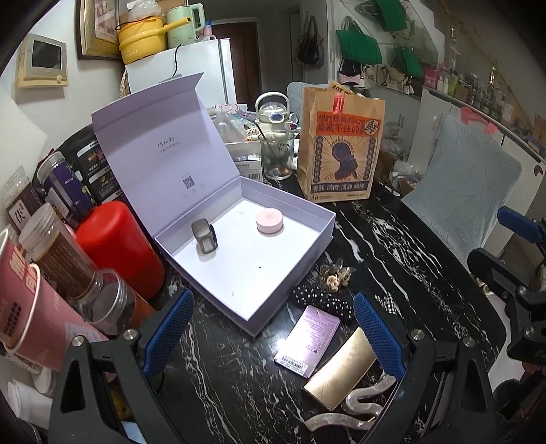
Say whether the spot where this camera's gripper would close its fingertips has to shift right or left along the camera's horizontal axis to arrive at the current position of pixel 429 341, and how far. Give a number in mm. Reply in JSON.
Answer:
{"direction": "right", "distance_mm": 64}

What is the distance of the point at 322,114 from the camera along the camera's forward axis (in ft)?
1.011

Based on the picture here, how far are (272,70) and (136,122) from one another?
3.533 m

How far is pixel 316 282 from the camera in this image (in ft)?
1.026

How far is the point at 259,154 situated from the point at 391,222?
331 mm

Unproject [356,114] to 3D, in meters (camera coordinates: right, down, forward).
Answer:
(0.151, -0.209, 0.311)

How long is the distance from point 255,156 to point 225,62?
71.8 centimetres

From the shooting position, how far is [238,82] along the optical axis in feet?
9.863

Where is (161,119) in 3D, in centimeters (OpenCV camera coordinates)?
(-20.4, -20.7, 30.8)

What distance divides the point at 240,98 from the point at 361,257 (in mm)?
3845

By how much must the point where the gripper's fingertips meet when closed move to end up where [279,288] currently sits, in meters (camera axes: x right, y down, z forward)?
(0.010, 0.036, 0.125)

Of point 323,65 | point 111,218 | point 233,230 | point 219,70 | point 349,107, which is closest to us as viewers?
point 111,218

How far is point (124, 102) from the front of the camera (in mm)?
227

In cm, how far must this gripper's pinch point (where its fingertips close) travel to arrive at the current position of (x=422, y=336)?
9.3

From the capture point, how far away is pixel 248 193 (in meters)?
0.446

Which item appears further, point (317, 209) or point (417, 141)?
point (417, 141)

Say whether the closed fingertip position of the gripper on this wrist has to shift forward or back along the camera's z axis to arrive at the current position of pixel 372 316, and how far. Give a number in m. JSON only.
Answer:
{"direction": "back", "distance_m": 0.044}

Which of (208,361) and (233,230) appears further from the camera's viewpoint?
(233,230)

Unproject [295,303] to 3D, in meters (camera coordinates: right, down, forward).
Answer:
(0.034, 0.105, 0.291)

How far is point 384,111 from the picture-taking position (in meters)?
0.307

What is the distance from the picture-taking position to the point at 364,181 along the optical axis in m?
0.414

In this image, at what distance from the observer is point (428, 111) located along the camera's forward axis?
3.592 feet

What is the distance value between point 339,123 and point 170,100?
0.322 meters

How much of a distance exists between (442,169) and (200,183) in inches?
36.23

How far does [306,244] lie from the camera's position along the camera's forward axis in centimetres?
36.4

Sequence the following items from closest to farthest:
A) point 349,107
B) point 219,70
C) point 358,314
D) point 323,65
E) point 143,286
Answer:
point 358,314, point 143,286, point 349,107, point 219,70, point 323,65

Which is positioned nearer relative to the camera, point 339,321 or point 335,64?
point 339,321
